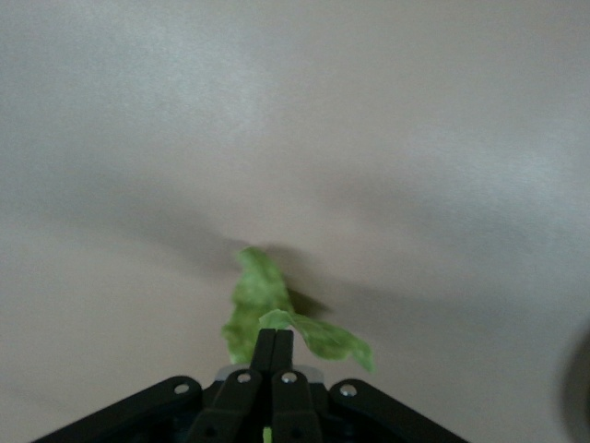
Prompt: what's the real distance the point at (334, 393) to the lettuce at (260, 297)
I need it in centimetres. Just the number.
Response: 14

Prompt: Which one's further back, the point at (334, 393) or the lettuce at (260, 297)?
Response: lettuce at (260, 297)

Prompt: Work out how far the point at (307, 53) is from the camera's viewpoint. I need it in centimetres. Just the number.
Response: 24

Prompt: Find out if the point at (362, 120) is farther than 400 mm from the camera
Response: no

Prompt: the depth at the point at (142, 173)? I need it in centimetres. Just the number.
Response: 26

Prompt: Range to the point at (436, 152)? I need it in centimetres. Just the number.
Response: 25

